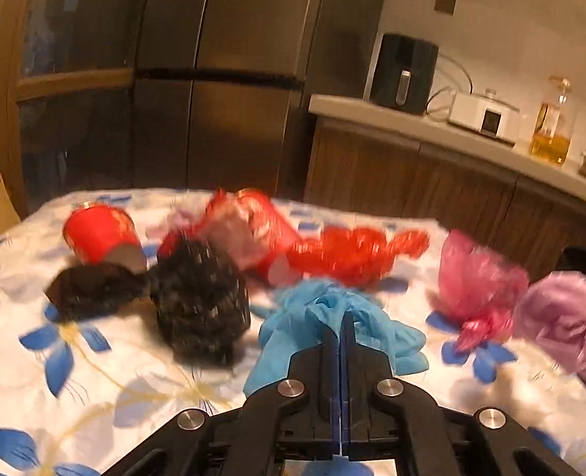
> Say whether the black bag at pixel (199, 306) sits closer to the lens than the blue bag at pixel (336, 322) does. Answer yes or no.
no
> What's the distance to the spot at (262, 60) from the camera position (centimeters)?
Depth: 80.7 centimeters.
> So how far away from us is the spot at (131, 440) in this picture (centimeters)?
Roughly 15.1 centimeters.
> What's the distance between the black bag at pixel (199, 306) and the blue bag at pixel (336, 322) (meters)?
Close to 0.113 meters.
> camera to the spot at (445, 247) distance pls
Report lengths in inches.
About 12.2 inches.
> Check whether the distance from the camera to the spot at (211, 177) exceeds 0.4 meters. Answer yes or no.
yes
